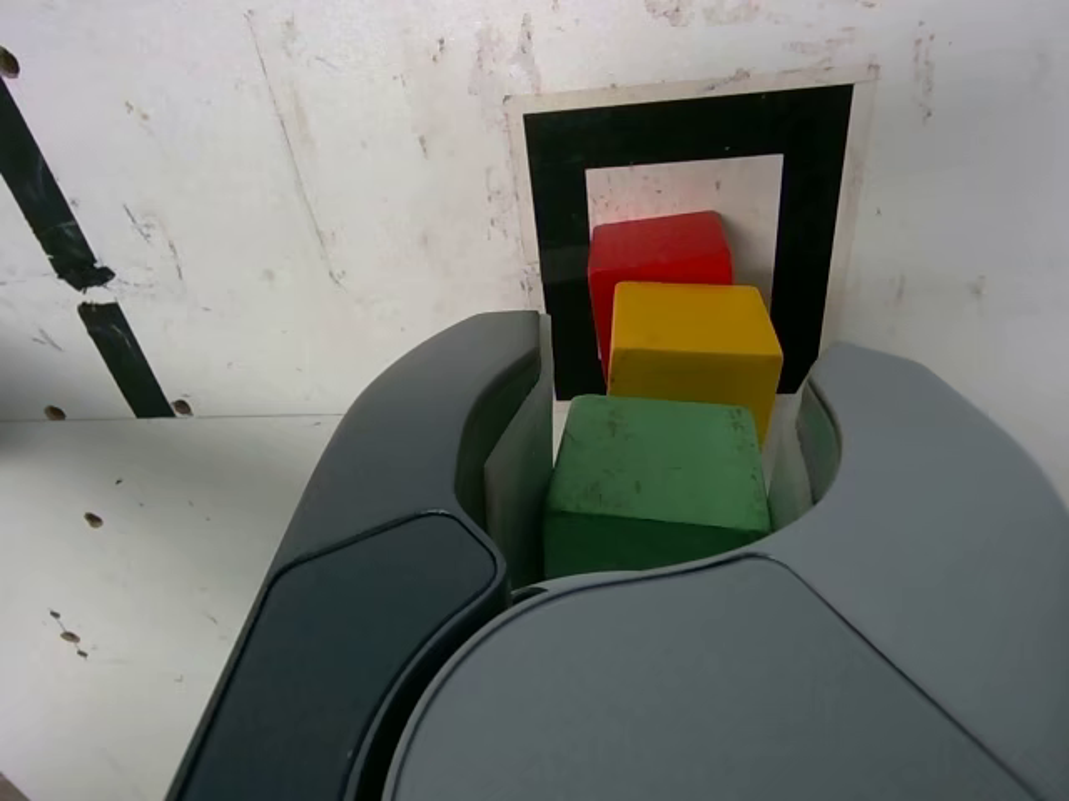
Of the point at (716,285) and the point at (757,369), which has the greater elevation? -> The point at (757,369)
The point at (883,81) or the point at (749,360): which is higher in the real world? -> The point at (749,360)
